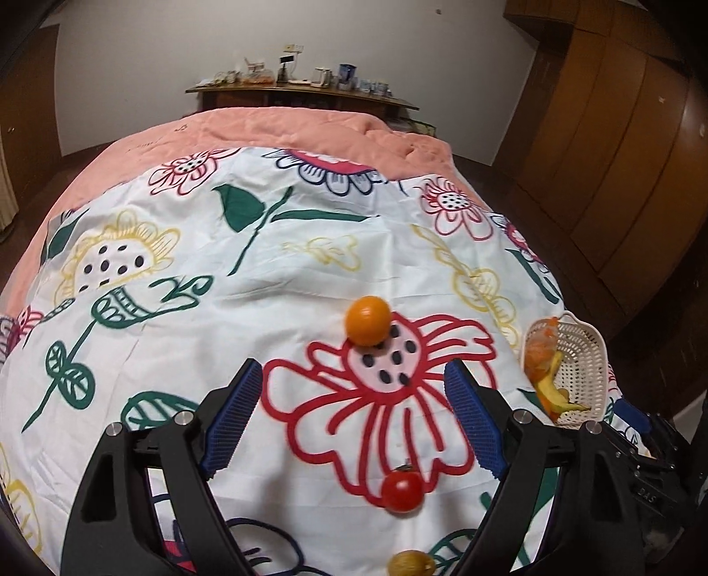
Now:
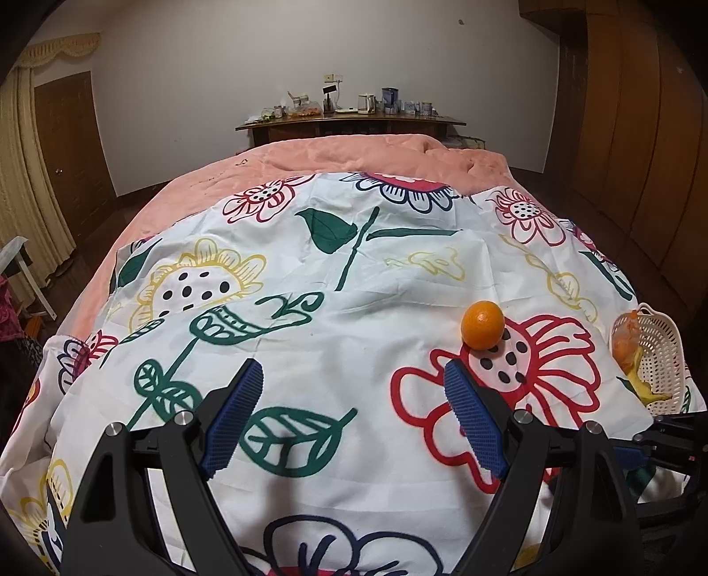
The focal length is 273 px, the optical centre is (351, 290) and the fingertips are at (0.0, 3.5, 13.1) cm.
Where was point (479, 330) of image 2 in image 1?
[362, 326]
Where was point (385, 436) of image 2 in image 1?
[247, 427]
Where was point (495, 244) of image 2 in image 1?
[404, 235]
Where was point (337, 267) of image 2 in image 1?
[237, 249]
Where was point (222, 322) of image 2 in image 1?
[118, 304]
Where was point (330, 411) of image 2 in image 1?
[197, 398]
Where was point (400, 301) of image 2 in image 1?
[284, 290]
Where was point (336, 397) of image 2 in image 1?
[204, 384]
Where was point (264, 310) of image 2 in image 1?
[155, 293]
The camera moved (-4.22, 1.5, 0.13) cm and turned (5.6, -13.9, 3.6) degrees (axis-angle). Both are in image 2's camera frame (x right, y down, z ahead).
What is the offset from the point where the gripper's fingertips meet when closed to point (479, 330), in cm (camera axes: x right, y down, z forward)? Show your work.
Match in image 1: (362, 326)
Lens distortion: too large to triangulate
Depth ≈ 19.9 cm
Right of the camera ≈ 10.2 cm
Down from the camera ≈ 3.2 cm
Offset = (right, down, depth) - fingertips = (10.2, 3.2, 19.9) - (0.0, 3.5, 13.1) = (10.2, -0.3, 6.8) cm
If I closed now, would that point be between the fingertips? no
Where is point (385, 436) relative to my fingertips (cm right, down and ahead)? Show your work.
Match in image 1: (247, 427)
Lens distortion: too large to triangulate
Depth ≈ 14.1 cm
Right of the camera ≈ 2.0 cm
Down from the camera ≈ 8.5 cm
Offset = (right, down, depth) - fingertips = (2.0, 8.5, 14.1) - (0.0, 3.5, 13.1) = (2.0, 5.0, 1.0) cm
If I closed now, would that point be between the fingertips? no
